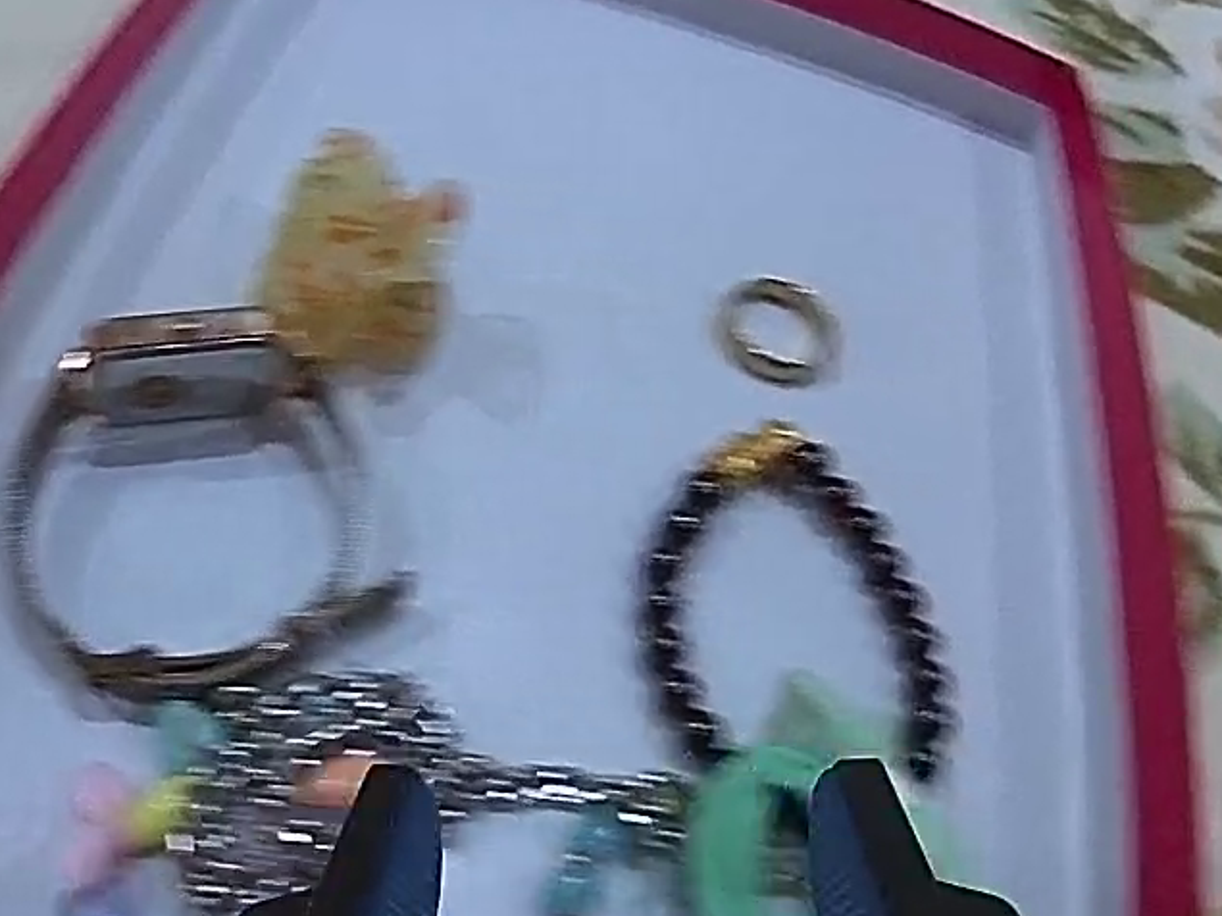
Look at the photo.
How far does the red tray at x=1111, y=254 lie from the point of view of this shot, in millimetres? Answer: 269mm
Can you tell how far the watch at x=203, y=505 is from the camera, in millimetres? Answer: 204mm
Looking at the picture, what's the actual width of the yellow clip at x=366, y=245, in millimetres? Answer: 34mm
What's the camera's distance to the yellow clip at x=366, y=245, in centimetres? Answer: 21.3cm
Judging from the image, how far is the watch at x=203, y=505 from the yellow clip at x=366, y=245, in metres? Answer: 0.056m
